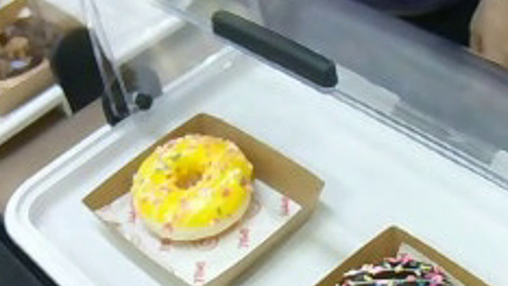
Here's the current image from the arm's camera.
**Tell me the distance from the camera to the yellow donut near (190, 188).**
58.1 cm

**Tell me the distance from the camera to the shallow brown cardboard holder near (277, 171).**
59.4 cm

**open gripper how much for the yellow donut near (190, 188)?**
9.1 cm

**Could you tell me how far apart the shallow brown cardboard holder near (277, 171) and the yellow donut near (190, 188) really are?**
6.7 cm

